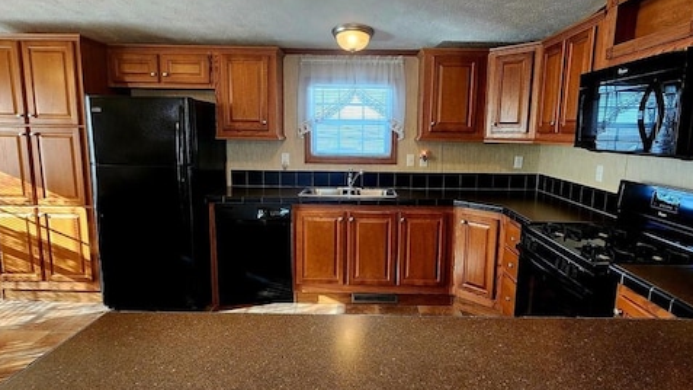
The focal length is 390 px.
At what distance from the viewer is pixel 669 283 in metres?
1.36

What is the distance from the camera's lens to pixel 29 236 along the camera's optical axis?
3.24m

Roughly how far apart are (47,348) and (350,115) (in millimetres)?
2804

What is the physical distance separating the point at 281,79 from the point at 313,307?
1.95 metres

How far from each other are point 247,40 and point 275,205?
4.36 feet

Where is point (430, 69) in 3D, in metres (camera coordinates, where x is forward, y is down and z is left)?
(3.18, -1.05, -0.71)

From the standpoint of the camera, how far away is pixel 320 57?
3.41m

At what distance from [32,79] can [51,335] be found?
190 centimetres

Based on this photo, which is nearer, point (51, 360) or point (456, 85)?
point (51, 360)

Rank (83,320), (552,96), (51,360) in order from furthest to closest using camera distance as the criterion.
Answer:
(83,320) > (552,96) > (51,360)

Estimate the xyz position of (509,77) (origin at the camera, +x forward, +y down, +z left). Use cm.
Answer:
(291, -90, -126)

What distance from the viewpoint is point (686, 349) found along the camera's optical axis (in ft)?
2.91

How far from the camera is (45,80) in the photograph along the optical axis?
301cm

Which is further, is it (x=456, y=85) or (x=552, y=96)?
(x=456, y=85)

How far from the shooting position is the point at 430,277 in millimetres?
3173

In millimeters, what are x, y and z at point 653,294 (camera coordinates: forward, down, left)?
(1314, 347, -1075)

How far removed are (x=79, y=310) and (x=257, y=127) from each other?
80.5 inches

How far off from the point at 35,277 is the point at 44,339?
782mm

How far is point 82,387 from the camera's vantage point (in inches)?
29.8

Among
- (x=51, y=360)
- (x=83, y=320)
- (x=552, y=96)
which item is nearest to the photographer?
(x=51, y=360)

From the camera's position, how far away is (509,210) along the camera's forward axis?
8.82 feet

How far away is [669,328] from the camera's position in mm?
990

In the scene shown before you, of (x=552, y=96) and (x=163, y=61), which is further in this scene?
(x=163, y=61)
